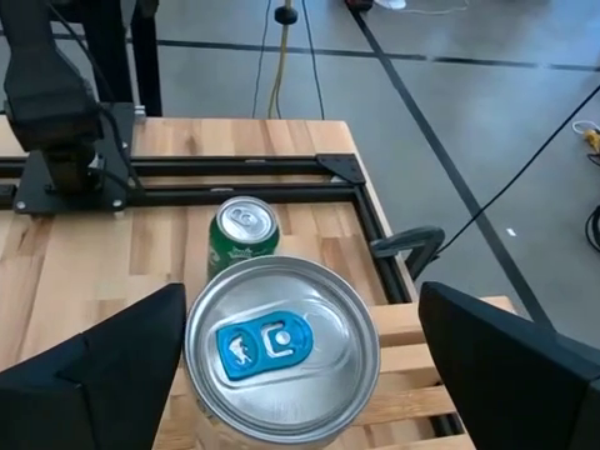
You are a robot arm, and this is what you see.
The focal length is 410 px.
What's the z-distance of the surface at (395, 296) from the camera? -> 0.48 metres
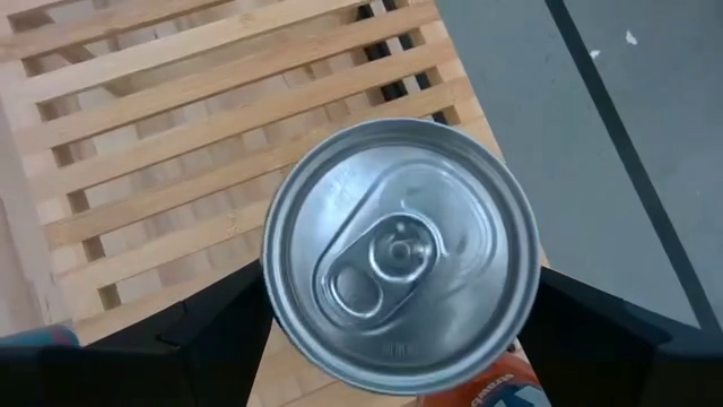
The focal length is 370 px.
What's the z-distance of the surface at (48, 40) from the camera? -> 0.21 metres
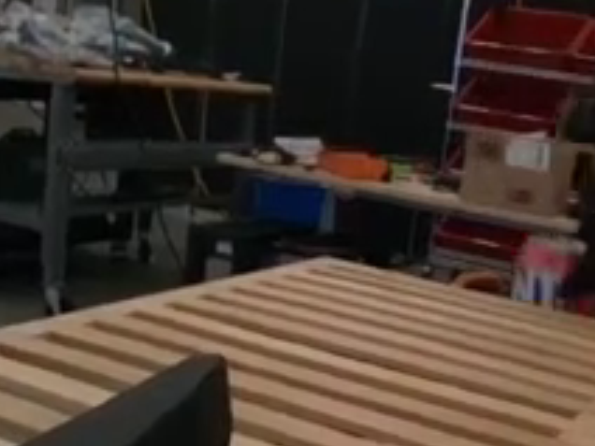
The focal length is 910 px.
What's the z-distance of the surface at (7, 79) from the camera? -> 3.95 metres
